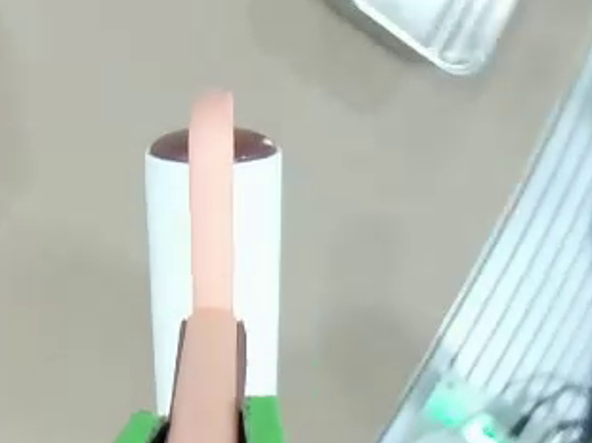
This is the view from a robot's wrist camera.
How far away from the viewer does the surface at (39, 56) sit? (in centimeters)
42.2 cm
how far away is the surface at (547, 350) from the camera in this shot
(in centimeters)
79.4 cm
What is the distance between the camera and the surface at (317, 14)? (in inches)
19.0 in
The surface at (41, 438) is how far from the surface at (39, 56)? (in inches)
10.7 in
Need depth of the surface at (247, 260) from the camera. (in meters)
0.203 m
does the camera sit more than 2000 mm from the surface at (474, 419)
no
